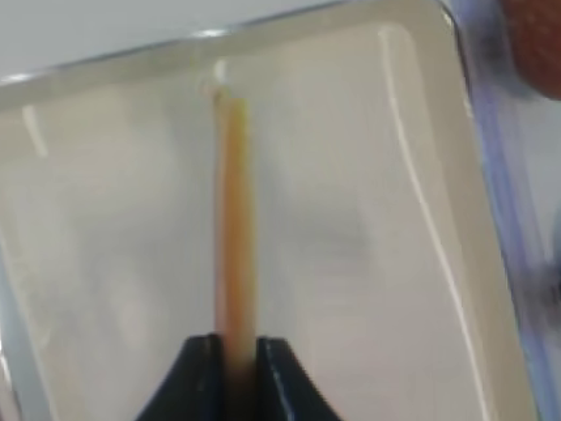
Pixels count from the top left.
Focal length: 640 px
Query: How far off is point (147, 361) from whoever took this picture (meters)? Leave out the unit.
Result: 0.324
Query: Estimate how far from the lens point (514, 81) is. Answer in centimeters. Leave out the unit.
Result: 36.3
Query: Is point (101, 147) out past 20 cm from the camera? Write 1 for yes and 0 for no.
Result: 1
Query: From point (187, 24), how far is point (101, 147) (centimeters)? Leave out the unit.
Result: 7.5
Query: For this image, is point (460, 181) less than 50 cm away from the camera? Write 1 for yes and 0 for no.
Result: 1
